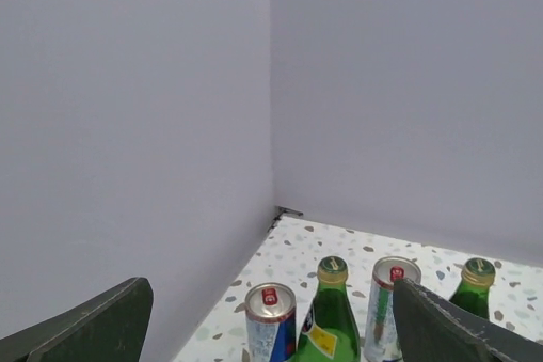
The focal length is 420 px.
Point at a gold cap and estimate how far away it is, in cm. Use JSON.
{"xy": [333, 270], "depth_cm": 37.5}
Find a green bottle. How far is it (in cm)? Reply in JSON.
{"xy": [328, 352], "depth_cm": 40.9}
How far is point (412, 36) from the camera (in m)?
0.598
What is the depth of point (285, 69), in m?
0.694
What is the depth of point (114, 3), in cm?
36.6
